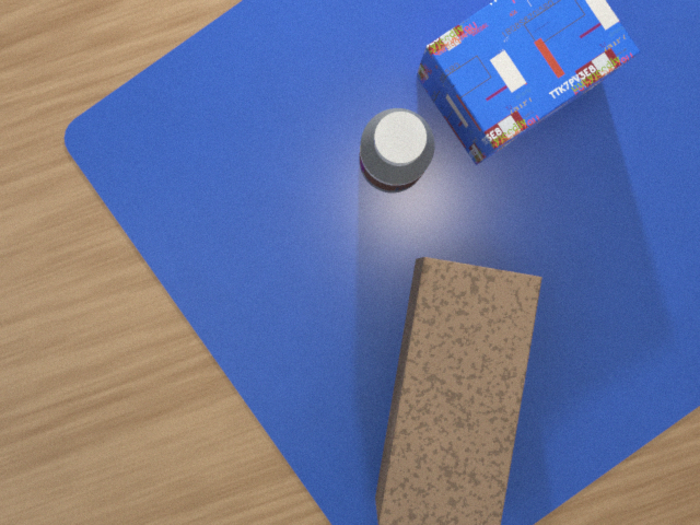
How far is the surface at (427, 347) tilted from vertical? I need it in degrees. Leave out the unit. 90
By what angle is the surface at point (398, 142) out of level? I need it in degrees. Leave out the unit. 0
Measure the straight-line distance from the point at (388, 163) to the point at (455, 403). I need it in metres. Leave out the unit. 0.150
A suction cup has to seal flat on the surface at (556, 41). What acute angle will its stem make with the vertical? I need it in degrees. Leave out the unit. 0
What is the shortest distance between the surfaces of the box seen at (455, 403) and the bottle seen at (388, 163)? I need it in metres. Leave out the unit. 0.047
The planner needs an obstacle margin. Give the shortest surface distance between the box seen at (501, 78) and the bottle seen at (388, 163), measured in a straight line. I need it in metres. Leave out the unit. 0.023
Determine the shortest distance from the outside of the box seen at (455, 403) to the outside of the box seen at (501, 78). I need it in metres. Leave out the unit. 0.071
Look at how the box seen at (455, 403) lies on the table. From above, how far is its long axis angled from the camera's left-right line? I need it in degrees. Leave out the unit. 80
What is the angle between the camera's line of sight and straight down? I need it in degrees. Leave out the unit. 1
